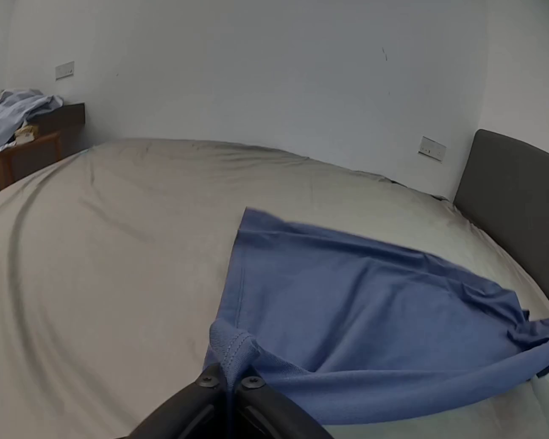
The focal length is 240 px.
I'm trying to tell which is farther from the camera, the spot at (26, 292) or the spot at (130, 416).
The farther one is the spot at (26, 292).

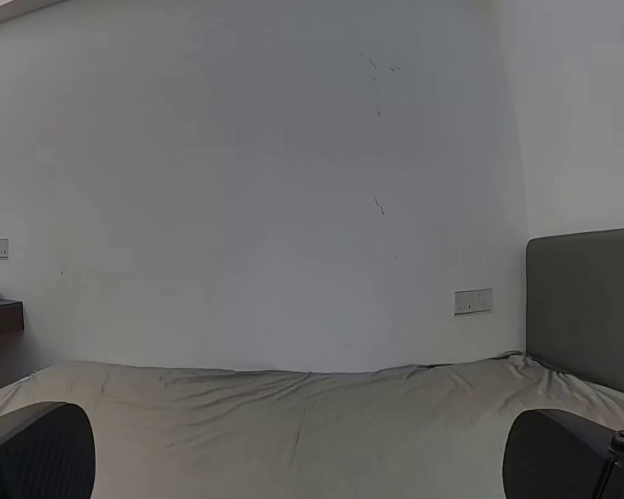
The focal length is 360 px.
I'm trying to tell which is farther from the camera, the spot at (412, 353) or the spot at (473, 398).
The farther one is the spot at (412, 353).

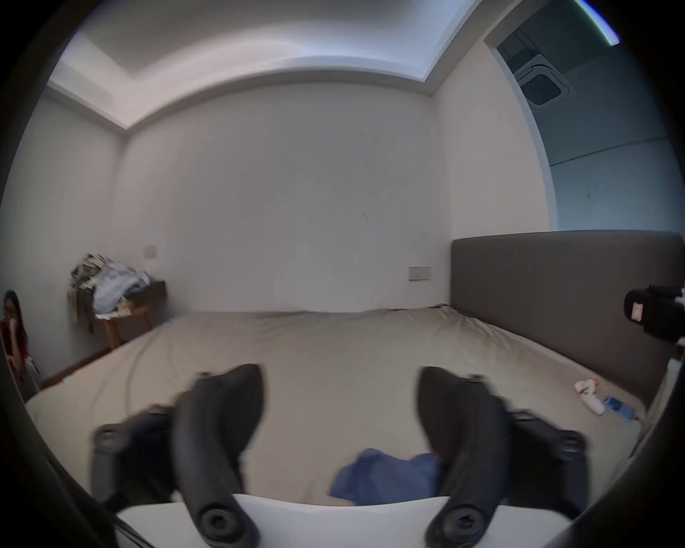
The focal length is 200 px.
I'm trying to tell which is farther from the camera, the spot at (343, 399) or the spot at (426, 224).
The farther one is the spot at (426, 224).

